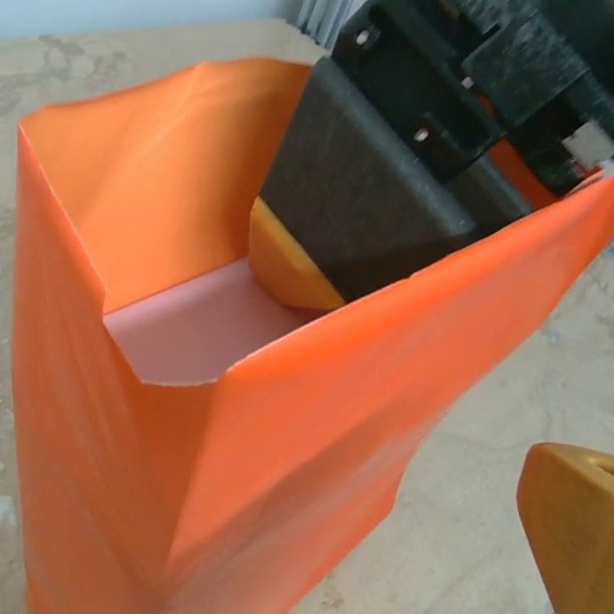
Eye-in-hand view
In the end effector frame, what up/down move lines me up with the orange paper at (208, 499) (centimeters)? down by 0.4 centimetres
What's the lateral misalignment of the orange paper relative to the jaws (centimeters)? left by 0.4 centimetres
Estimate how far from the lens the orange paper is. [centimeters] 9.4 centimetres
